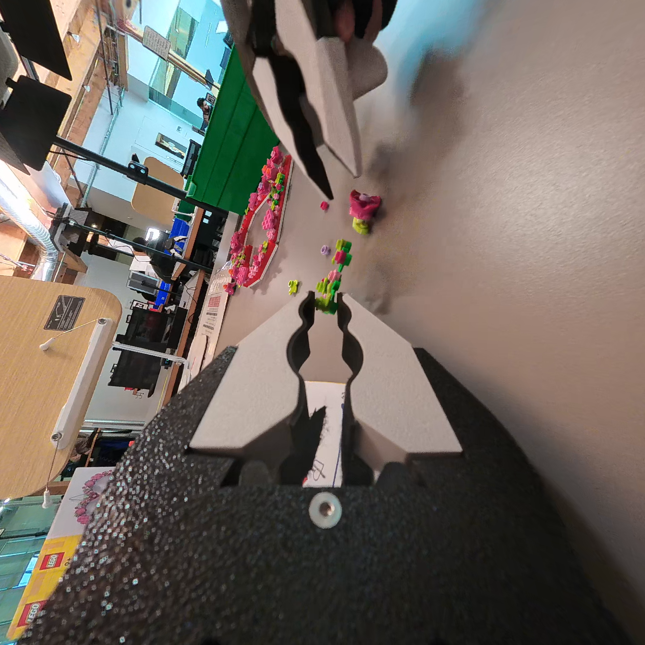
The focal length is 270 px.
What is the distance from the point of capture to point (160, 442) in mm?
65

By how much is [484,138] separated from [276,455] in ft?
0.515

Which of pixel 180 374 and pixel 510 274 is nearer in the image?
pixel 510 274

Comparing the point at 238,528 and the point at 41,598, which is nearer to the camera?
the point at 238,528

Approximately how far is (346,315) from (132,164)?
72.8cm

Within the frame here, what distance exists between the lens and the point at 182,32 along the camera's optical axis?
4.855 meters

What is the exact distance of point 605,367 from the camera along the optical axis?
0.074 metres

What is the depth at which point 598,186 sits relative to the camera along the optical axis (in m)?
0.085

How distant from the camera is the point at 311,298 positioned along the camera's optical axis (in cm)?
12.7

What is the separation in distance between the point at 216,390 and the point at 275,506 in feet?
0.128

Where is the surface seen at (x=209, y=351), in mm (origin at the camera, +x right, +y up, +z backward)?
(-199, -51, -477)

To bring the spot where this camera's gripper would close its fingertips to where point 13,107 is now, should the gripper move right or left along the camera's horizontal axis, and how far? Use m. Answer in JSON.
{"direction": "left", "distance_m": 0.571}

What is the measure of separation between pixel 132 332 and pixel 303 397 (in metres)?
3.464

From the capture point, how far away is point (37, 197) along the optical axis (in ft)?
14.827

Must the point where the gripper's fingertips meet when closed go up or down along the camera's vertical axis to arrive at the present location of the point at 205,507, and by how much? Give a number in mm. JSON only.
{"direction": "down", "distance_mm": 49}

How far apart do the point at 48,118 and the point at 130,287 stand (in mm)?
3209

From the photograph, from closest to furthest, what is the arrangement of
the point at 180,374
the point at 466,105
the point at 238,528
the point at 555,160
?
the point at 238,528 → the point at 555,160 → the point at 466,105 → the point at 180,374

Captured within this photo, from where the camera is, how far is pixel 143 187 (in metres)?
1.617

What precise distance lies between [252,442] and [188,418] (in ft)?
0.064

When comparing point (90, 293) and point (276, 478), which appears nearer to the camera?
point (276, 478)

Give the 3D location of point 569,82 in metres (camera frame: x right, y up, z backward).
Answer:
(0.092, 0.089, -0.100)

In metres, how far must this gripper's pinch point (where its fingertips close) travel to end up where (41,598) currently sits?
0.516

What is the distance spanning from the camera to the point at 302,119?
0.623ft

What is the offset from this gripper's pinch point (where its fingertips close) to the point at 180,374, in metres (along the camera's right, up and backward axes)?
(-0.915, -0.351, -1.589)

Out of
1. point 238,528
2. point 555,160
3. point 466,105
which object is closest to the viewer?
point 238,528

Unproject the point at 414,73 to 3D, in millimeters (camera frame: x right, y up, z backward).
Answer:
(62, 168, -183)

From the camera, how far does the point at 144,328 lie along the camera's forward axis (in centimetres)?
300.7
